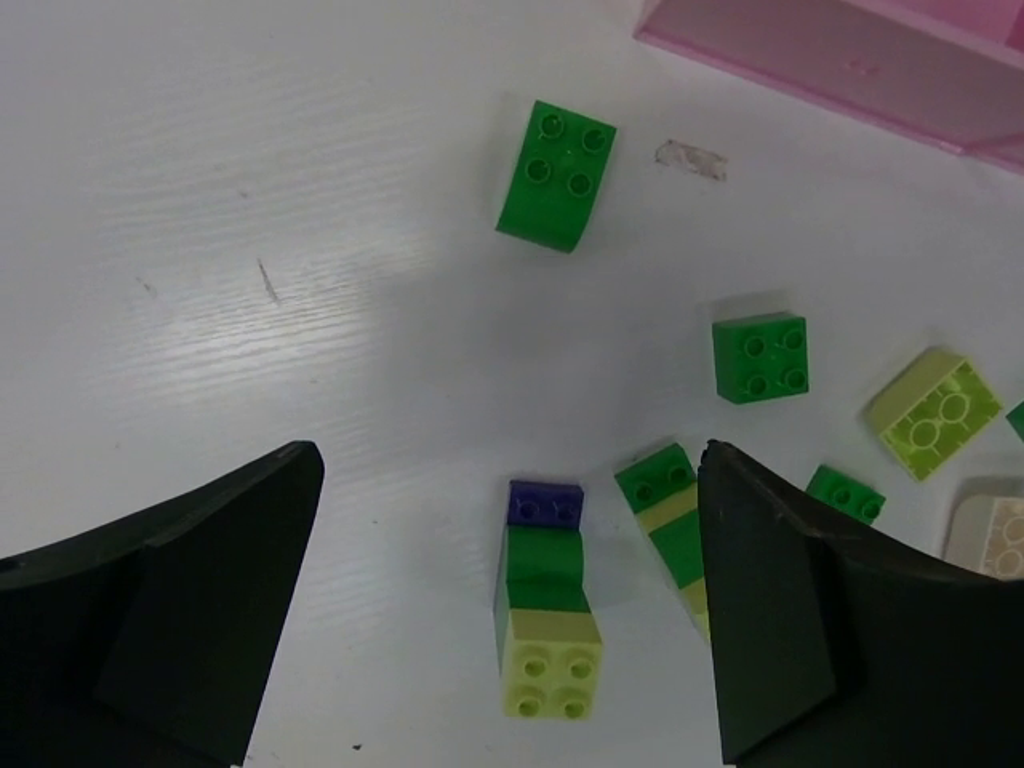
Looking from the bottom of the picture upward, is the dark green lego at pixel 567,148 seen earlier than the green square at pixel 762,367?
no
Numbering them 1 and 2 from the left in this photo, which gets number 1, the dark green lego at pixel 567,148 or the green square at pixel 762,367?
the dark green lego
From the camera's view, which way should the dark green lego at pixel 567,148 be slid if it is meant to get closer to the green square at pixel 762,367 sideways: right or left?
right
Does the part of the wider pink bin at pixel 930,71 fall inside the right half of the frame?
yes
When adding a border on one side to centre the wider pink bin at pixel 930,71, which side is left without a border, right or left?
left
